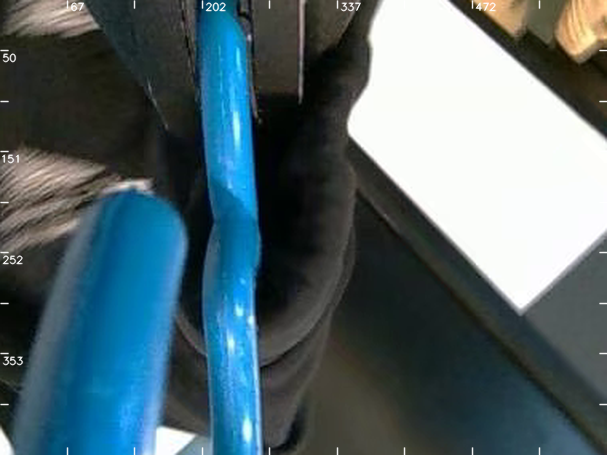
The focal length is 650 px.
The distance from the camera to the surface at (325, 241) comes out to 8.7 centimeters.
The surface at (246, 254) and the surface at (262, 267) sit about 0.7 centimeters from each other.
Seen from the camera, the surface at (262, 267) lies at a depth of 8.1 centimeters.
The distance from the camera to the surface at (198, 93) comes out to 7.6 centimeters.
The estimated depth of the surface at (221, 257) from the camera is 7.4 centimeters.
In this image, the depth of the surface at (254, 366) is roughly 7.8 centimeters.
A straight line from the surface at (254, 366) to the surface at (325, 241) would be 1.9 centimeters long.
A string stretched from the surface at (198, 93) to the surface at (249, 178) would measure 1.2 centimeters.
